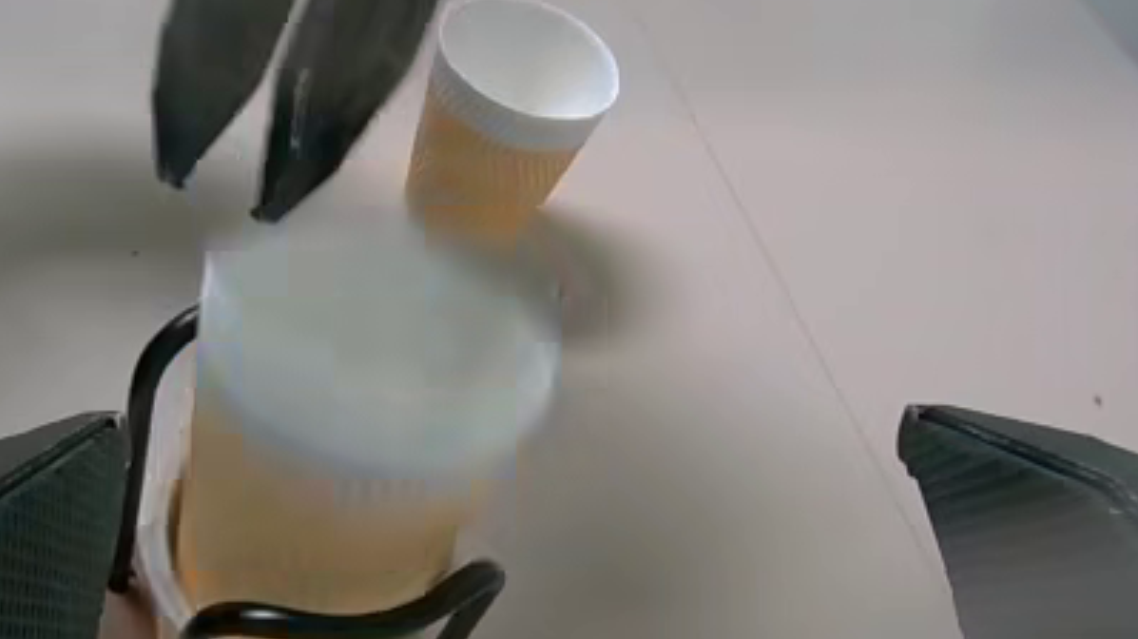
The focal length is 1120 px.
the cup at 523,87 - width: 58 millimetres
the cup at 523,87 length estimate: 91 millimetres
